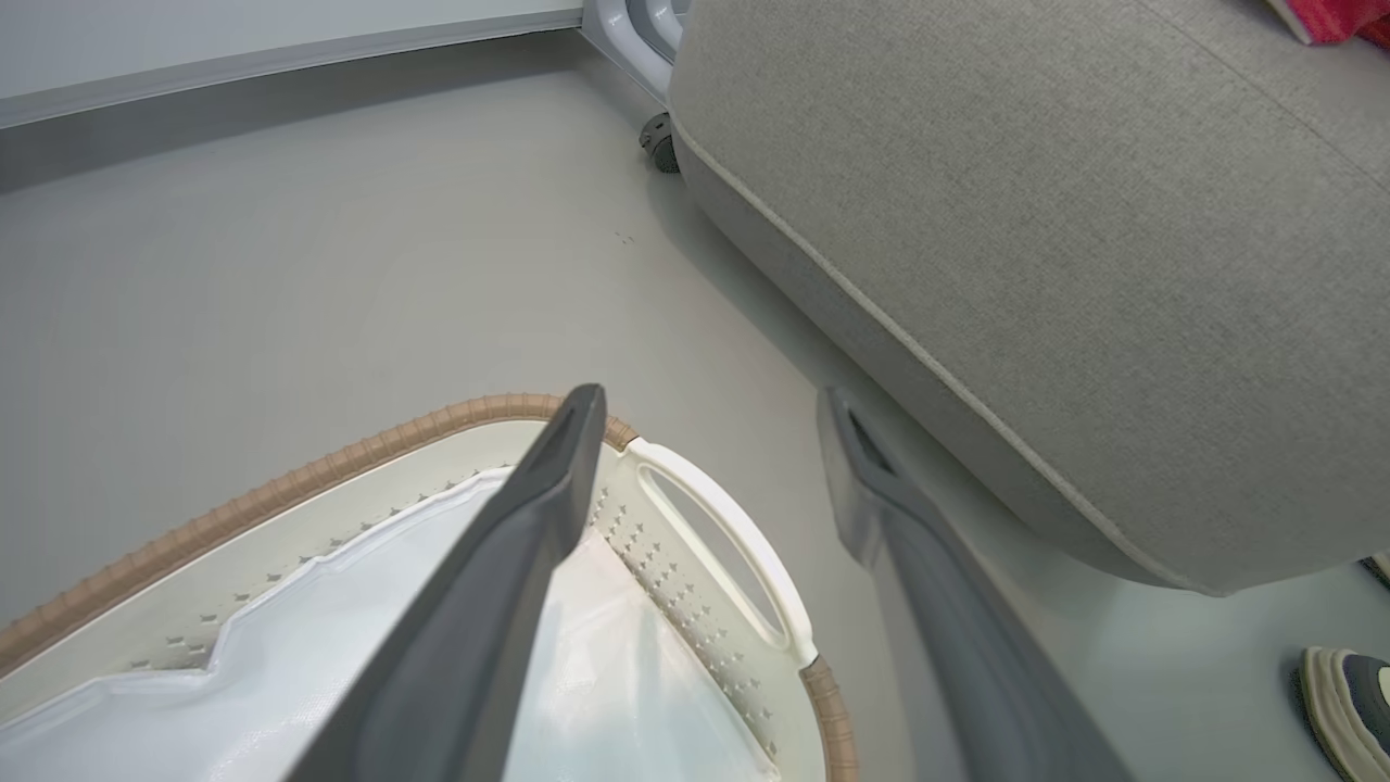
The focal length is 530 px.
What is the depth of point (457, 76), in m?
0.572
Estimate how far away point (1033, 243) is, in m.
0.286
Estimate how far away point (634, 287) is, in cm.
48.1
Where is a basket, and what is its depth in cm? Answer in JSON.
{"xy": [142, 615], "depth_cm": 17.0}
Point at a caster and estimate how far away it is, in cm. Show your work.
Location: (648, 137)
Edge pixels: (653, 118), (661, 170)
Span in pixels = √((661 - 653)² + (170 - 118)²) = 53 px
Real span ≈ 5.4 cm
Depth = focal length × real span / span in pixels = 530 × 5.4 / 53 = 54.0 cm
